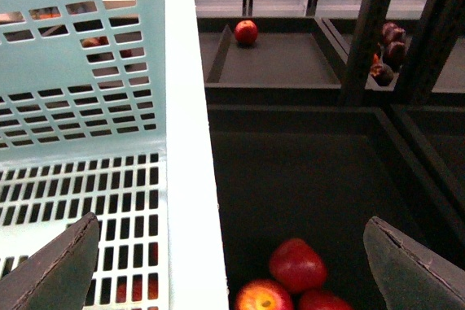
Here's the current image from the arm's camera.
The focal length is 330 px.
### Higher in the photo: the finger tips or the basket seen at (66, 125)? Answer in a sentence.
In the photo, the basket seen at (66, 125) appears higher than the finger tips.

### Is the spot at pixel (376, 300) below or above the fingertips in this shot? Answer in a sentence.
In the shot, the spot at pixel (376, 300) is below the fingertips.

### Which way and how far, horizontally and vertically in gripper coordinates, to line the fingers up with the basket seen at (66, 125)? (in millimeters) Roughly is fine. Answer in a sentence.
The in-plane displacement from the gripper axis to the basket seen at (66, 125) amounts to 151 mm left and 71 mm down.

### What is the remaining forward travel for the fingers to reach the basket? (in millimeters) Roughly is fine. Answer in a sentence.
Moving straight along its axis, the tool tip reaches the level of the basket after 226 mm.

